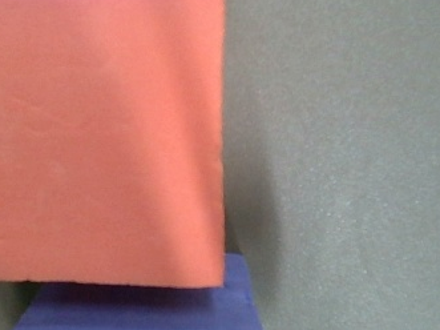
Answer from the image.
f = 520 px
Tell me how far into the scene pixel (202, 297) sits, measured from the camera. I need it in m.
about 0.13 m
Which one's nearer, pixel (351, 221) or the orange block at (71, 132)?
the orange block at (71, 132)
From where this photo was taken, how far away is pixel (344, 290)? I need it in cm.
about 17 cm
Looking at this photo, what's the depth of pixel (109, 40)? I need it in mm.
about 96 mm
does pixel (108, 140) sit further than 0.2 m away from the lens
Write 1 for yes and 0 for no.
0
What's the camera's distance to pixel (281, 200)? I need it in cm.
about 16 cm
